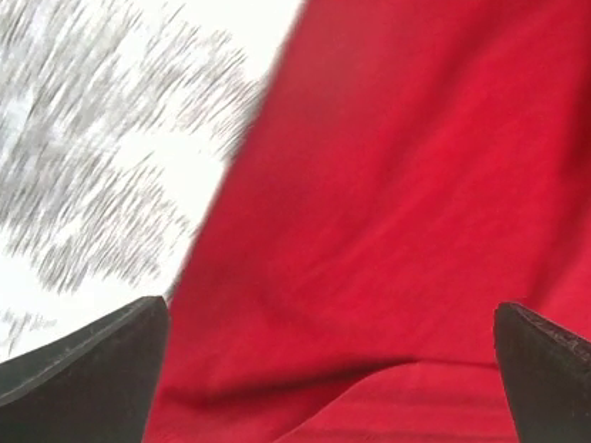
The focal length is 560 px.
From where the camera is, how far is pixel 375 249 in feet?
0.743

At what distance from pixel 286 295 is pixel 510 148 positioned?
109mm

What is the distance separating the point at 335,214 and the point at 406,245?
38 millimetres

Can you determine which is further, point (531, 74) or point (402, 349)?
point (402, 349)

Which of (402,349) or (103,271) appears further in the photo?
(402,349)

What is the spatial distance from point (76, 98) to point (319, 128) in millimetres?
77

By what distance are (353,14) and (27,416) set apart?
0.482 feet

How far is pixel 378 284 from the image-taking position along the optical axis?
0.772ft

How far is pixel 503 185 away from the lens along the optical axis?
0.758ft

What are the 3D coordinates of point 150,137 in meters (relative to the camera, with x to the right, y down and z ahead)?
(-0.045, -0.026, 0.179)

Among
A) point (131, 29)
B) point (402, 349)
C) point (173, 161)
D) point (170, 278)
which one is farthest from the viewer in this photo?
point (402, 349)

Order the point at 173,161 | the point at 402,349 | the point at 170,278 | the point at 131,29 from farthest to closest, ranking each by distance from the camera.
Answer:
1. the point at 402,349
2. the point at 170,278
3. the point at 173,161
4. the point at 131,29

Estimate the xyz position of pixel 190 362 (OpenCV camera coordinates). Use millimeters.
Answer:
(-42, 56, 223)

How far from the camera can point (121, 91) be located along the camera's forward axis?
0.170m

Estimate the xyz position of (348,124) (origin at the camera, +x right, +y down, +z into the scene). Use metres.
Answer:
(0.019, -0.034, 0.197)

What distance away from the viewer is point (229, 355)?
22.8cm

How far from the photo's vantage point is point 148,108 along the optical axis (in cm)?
17.5

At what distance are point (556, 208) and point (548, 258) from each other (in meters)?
0.028

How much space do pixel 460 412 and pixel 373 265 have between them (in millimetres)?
120

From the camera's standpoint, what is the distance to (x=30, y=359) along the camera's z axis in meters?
0.102

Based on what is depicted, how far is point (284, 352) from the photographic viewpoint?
0.237m

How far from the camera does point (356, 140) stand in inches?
7.90

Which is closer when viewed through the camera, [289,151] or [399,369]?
[289,151]
